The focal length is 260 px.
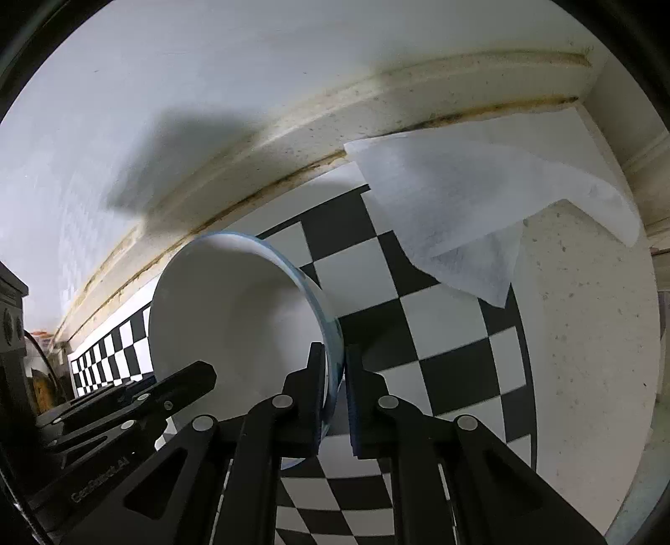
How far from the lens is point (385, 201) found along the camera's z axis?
140mm

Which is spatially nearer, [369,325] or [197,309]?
[197,309]

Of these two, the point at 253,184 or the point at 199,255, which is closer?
the point at 199,255

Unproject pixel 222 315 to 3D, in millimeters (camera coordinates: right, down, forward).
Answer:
(-62, 16, 134)

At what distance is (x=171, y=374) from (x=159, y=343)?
0.018 m

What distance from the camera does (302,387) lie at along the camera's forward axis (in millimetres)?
77

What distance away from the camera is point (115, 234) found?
7.58 inches

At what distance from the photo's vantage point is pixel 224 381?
0.131m

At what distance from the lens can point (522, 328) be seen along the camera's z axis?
117 mm

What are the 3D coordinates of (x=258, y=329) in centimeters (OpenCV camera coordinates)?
(-4.2, 2.4, 13.9)

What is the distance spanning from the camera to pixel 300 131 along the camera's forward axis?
142 millimetres

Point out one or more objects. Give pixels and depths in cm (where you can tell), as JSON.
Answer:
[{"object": "white paper sheet", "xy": [481, 209], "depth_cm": 12.4}, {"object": "bare white counter", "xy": [586, 335]}]

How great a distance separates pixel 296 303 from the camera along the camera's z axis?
5.37 inches

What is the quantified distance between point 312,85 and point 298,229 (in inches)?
3.80

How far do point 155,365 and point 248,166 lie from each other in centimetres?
14.0

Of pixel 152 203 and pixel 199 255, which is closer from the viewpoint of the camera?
pixel 199 255

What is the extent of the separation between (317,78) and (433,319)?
0.160m

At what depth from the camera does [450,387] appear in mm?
130
